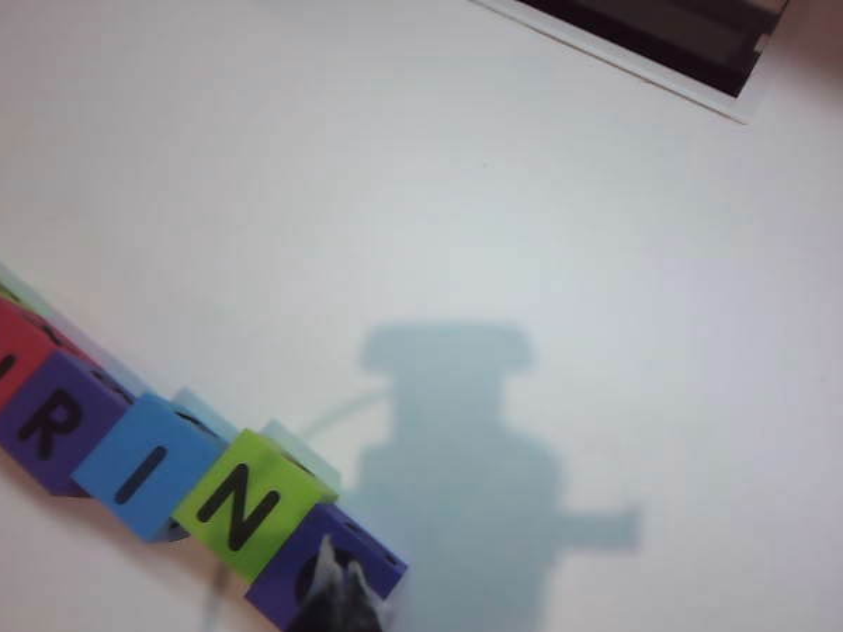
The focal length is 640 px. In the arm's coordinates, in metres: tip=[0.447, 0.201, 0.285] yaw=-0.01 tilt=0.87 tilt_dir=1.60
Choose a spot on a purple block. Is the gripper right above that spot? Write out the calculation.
Purple block: at (276, 593)
Spot straight below the gripper: (409, 559)
Error right in the image ≈ -0.056 m
Error up in the image ≈ -0.015 m
Image right, in the arm's axes = (cos(yaw), sin(yaw)) = (cos(-0.01), sin(-0.01)) = (1.000, -0.010)
Image up, in the arm's axes = (-sin(yaw), cos(yaw)) = (0.010, 1.000)
Move = error right × image right + error up × image up = -0.056 × (1.000, -0.010) + (-0.015) × (0.010, 1.000) = (-0.056, -0.014) m
Goal = tip + move = (0.447, 0.201) + (-0.056, -0.014) = (0.391, 0.187) m
Length of the move = √((-0.056)² + (-0.014)²) = 0.058 m
Lined up (within 0.02 m)? 0.058 ≥ 0.02, so no
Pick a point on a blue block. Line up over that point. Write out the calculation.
Blue block: at (158, 452)
Spot straight below the gripper: (409, 559)
Error right in the image ≈ -0.116 m
Error up in the image ≈ 0.045 m
Image right, in the arm's axes = (cos(yaw), sin(yaw)) = (cos(-0.01), sin(-0.01)) = (1.000, -0.010)
Image up, in the arm's axes = (-sin(yaw), cos(yaw)) = (0.010, 1.000)
Move = error right × image right + error up × image up = -0.116 × (1.000, -0.010) + 0.045 × (0.010, 1.000) = (-0.116, 0.046) m
Goal = tip + move = (0.447, 0.201) + (-0.116, 0.046) = (0.331, 0.247) m
Length of the move = √((-0.116)² + 0.046²) = 0.125 m
Already lined up (within 0.02 m)? 0.125 ≥ 0.02, so no
